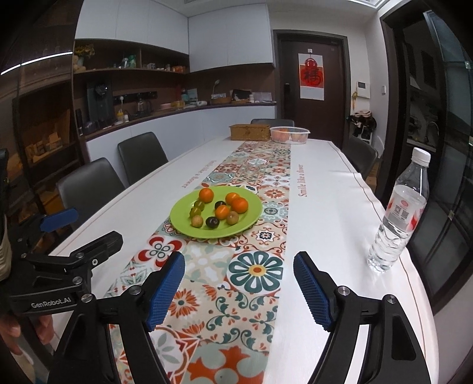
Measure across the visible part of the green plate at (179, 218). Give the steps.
True span ~ 21.5 cm
Opposite edges: (170, 220), (262, 204)
Span in pixels = sqrt((262 - 170)**2 + (220 - 204)**2) = 93 px
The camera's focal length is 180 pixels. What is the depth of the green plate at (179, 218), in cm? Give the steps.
Depth = focal length * true span / span in pixels = 180 * 21.5 / 93 = 41.6 cm
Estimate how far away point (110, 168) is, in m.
0.834
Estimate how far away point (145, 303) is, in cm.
6.6
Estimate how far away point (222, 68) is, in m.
1.733
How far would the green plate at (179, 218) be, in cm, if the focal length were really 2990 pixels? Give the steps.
Depth = focal length * true span / span in pixels = 2990 * 21.5 / 93 = 691.2 cm
